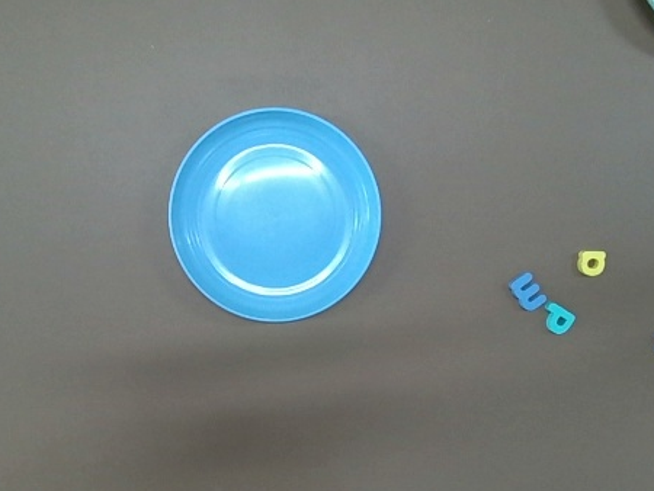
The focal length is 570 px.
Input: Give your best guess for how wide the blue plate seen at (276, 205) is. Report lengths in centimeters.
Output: 19.6
